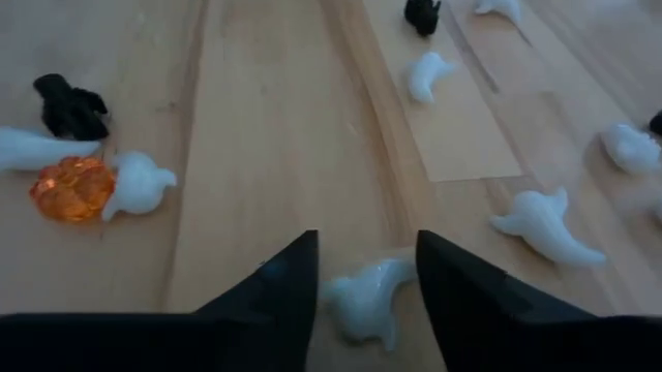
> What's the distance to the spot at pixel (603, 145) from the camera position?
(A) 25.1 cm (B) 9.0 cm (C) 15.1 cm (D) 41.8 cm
C
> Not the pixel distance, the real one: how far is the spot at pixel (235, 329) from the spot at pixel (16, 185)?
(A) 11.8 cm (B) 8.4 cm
A
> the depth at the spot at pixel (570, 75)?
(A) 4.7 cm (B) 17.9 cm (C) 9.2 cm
B
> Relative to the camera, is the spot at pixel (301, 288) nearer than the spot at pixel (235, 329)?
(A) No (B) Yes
A
